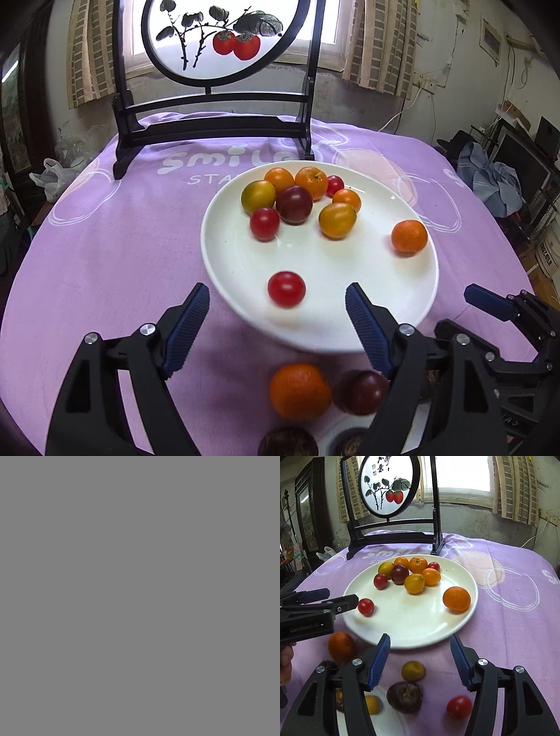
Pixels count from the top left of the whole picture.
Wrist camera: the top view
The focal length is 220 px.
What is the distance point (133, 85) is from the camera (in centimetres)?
66.5

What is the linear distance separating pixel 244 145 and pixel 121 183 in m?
0.229

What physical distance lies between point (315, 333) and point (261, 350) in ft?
0.149

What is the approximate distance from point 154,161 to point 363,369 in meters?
0.424

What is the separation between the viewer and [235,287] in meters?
0.170

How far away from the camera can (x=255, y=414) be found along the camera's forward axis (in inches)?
4.59

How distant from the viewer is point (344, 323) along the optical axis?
0.549 feet

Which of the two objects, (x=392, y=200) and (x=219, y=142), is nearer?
(x=392, y=200)

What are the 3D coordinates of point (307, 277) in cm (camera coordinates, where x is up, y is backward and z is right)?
(-4.4, -19.9, 2.9)

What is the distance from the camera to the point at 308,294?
7.31 inches

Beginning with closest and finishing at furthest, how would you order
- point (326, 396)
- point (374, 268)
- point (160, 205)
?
point (326, 396)
point (374, 268)
point (160, 205)

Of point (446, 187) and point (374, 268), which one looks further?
point (446, 187)

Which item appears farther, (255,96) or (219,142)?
(219,142)

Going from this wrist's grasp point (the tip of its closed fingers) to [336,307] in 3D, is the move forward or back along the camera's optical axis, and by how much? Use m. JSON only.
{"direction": "forward", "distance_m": 0.049}

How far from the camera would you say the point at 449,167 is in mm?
417

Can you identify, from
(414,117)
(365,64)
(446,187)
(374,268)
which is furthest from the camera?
(414,117)

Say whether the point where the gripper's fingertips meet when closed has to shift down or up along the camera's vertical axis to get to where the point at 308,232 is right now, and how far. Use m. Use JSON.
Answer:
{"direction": "up", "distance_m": 0.033}

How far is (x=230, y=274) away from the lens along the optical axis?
182 millimetres

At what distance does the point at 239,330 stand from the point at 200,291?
79 millimetres

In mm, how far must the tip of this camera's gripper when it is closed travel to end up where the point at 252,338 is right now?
63

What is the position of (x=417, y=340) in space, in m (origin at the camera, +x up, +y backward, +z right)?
(-0.042, -0.061, 0.053)

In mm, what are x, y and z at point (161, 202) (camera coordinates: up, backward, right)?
(37, -252, -151)

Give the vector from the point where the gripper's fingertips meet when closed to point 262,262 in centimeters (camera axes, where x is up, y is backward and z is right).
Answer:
(0.4, -7.6, -1.3)

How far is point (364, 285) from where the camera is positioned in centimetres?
19.6

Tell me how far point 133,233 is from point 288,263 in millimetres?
184

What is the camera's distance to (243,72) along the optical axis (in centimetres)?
25.5

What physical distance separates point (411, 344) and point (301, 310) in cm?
11.9
